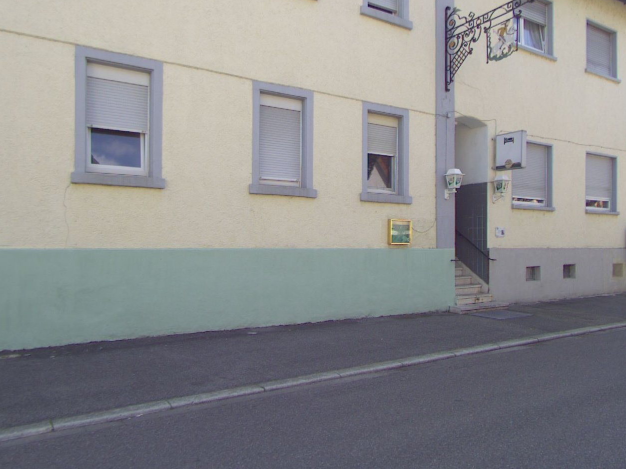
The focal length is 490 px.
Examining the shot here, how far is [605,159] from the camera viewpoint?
14.7 metres

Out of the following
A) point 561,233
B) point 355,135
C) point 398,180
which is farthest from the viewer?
point 561,233

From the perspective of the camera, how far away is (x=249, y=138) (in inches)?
314

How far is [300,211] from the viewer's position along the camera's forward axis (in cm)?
849

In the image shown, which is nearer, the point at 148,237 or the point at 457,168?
the point at 148,237

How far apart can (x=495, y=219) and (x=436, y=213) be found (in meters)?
2.01

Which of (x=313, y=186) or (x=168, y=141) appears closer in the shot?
(x=168, y=141)

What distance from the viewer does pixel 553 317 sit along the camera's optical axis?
956cm

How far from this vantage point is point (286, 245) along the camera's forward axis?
830 centimetres

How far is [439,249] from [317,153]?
349 cm

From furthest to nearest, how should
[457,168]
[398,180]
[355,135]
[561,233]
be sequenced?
[561,233]
[457,168]
[398,180]
[355,135]

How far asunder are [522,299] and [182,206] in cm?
849

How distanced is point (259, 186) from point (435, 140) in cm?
429

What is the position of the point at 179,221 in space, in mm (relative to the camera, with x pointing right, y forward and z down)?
(-2012, 7277, -195)

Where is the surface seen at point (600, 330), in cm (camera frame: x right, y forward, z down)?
(484, 864, 156)

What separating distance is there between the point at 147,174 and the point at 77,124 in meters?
1.12

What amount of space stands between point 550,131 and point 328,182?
7154 mm

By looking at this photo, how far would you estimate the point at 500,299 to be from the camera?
36.3ft

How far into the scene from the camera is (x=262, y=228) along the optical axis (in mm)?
8096

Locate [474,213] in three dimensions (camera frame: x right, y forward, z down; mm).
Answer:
(3678, 11531, -460)

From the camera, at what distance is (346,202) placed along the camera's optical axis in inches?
358

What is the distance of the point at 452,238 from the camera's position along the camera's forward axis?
474 inches

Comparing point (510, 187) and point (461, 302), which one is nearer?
point (461, 302)
